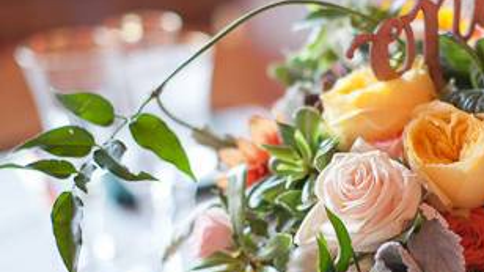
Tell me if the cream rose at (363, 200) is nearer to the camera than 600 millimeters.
no
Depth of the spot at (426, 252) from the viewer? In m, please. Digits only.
0.84
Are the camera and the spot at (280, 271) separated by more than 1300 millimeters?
no
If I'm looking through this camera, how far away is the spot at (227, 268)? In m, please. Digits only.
0.95
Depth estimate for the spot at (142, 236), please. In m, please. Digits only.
1.48
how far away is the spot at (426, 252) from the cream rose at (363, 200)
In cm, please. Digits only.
4
